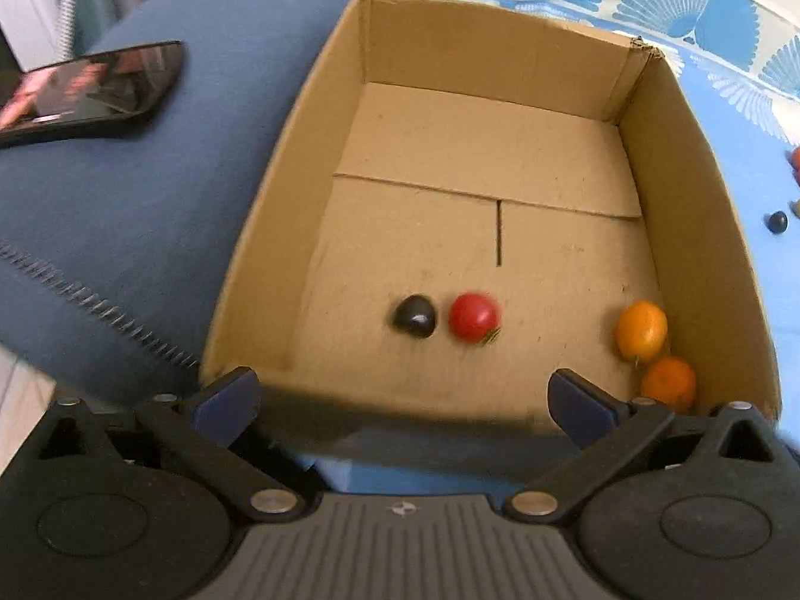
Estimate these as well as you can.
How far is the cardboard box @ (x=457, y=147) to the dark fruit @ (x=414, y=317)? Answer: 175 mm
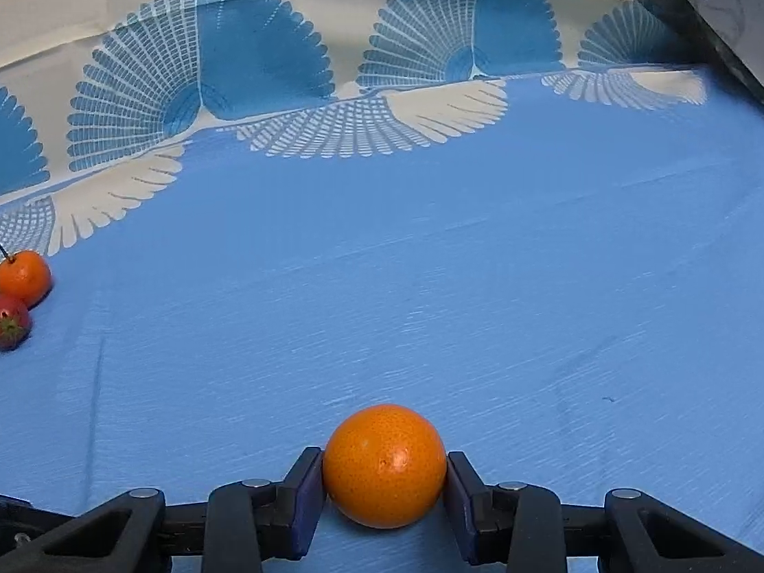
How far is the blue cloth @ (x=674, y=304) to the orange fruit @ (x=384, y=464)? Answer: 173 mm
